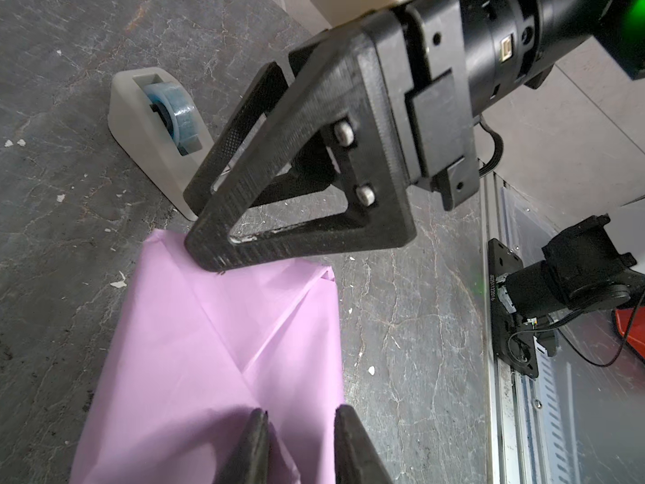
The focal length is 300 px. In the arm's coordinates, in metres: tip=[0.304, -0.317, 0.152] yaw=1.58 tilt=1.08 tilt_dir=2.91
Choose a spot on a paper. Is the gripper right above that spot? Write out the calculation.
Paper: at (207, 374)
Where the gripper would land: (299, 430)
Offset right in the image ≈ -0.030 m
Offset up in the image ≈ 0.013 m
Image right, in the arm's axes = (cos(yaw), sin(yaw)) = (cos(1.58), sin(1.58)) = (-0.009, 1.000)
Image up, in the arm's axes = (-sin(yaw), cos(yaw)) = (-1.000, -0.009)
Move = offset right * image right + offset up * image up = -0.030 * (-0.009, 1.000) + 0.013 * (-1.000, -0.009) = (-0.013, -0.030) m
Goal = tip + move = (0.304, -0.317) + (-0.013, -0.030) = (0.291, -0.347) m
Length of the move = sqrt((-0.013)^2 + (-0.030)^2) = 0.033 m
Lined up (within 0.02 m)? 0.033 >= 0.02, so no
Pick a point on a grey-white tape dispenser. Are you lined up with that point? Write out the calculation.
Grey-white tape dispenser: at (151, 135)
Where the gripper would land: (299, 430)
Offset right in the image ≈ -0.087 m
Offset up in the image ≈ 0.196 m
Image right, in the arm's axes = (cos(yaw), sin(yaw)) = (cos(1.58), sin(1.58)) = (-0.009, 1.000)
Image up, in the arm's axes = (-sin(yaw), cos(yaw)) = (-1.000, -0.009)
Move = offset right * image right + offset up * image up = -0.087 * (-0.009, 1.000) + 0.196 * (-1.000, -0.009) = (-0.195, -0.089) m
Goal = tip + move = (0.304, -0.317) + (-0.195, -0.089) = (0.109, -0.406) m
Length of the move = sqrt((-0.195)^2 + (-0.089)^2) = 0.214 m
Lined up (within 0.02 m)? 0.214 >= 0.02, so no
